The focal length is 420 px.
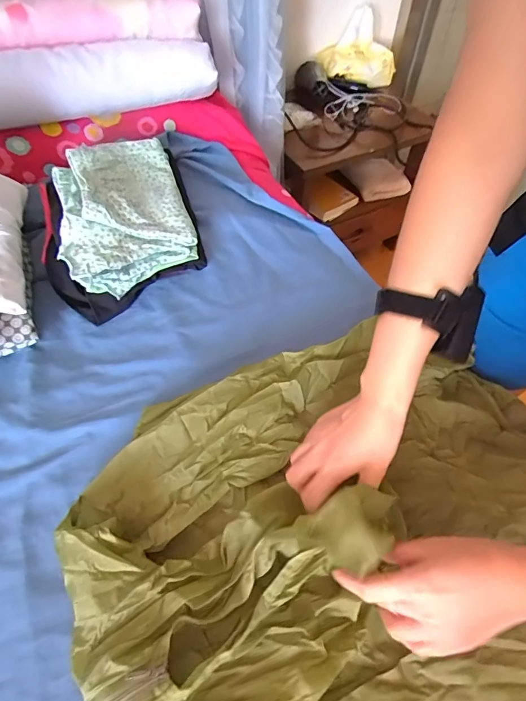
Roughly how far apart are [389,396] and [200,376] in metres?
0.251

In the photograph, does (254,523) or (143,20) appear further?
(143,20)

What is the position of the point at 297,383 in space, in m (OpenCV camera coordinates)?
(0.039, 0.037, 0.474)

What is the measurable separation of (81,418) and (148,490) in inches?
5.40

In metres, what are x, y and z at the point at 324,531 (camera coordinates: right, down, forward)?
(0.049, 0.143, 0.332)

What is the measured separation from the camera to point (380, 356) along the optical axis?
37.3 cm

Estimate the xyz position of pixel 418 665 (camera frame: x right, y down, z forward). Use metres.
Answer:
(0.131, 0.266, 0.355)

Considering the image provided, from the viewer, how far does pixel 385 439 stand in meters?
0.376

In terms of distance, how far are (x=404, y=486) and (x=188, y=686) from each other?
0.258 metres

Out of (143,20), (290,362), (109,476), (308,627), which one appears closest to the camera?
(308,627)

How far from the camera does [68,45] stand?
2.350ft

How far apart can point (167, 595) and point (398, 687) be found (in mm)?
206

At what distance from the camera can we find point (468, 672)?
1.115 ft

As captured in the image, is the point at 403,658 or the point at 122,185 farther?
the point at 122,185

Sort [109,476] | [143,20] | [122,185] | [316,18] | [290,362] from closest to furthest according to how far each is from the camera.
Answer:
1. [109,476]
2. [290,362]
3. [122,185]
4. [143,20]
5. [316,18]

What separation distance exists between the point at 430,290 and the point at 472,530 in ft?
0.769

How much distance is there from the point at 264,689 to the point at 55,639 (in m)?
0.191

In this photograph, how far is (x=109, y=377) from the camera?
1.763 ft

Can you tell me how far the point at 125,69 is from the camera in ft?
2.625

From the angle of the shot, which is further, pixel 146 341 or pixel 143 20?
pixel 143 20

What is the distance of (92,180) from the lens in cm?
60.7

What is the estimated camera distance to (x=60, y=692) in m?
0.354

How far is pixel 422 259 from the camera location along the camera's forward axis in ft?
1.106
